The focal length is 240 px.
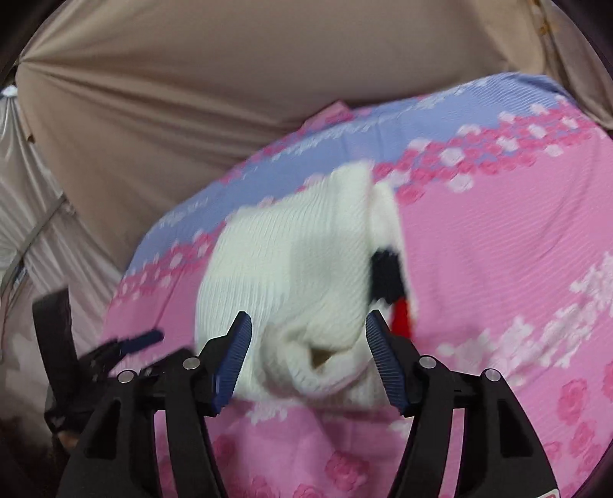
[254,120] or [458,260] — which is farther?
[254,120]

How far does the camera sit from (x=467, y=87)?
299mm

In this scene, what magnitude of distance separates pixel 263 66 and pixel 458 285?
1.723 ft

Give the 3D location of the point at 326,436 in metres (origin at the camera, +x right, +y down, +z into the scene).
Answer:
(0.016, 0.148, 0.155)

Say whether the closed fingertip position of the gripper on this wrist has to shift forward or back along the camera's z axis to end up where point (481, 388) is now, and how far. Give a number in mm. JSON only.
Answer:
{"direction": "back", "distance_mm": 74}

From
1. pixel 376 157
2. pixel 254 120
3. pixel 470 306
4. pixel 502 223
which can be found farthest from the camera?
pixel 254 120

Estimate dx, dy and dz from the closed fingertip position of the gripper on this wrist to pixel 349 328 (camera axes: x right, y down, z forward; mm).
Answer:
(27, 11, 23)

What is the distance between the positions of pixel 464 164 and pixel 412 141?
0.104m

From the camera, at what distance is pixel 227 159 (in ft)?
2.074

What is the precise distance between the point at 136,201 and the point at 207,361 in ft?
2.862

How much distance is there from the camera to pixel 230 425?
0.197 meters

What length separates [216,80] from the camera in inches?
15.76

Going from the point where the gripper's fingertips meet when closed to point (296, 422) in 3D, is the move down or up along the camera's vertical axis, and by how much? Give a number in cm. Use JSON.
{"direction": "down", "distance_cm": 11.1}

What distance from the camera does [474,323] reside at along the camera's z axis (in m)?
0.150

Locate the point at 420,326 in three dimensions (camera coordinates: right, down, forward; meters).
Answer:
(0.093, 0.057, 0.175)

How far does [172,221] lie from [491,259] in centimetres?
73.2

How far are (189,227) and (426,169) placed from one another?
1.733 ft

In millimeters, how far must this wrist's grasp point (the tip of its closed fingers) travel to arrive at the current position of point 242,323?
40

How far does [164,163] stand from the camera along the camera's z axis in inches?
23.72

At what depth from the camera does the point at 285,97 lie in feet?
1.493

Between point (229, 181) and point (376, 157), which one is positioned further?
point (229, 181)

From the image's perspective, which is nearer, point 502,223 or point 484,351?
point 484,351

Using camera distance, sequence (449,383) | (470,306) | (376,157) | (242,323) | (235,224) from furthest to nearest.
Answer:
(376,157), (235,224), (470,306), (242,323), (449,383)

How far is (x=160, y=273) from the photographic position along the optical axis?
0.497 m

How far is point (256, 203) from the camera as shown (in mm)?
444

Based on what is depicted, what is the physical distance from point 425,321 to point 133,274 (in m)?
0.821

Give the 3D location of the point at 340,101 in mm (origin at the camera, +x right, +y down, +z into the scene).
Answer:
(76, -366, 468)
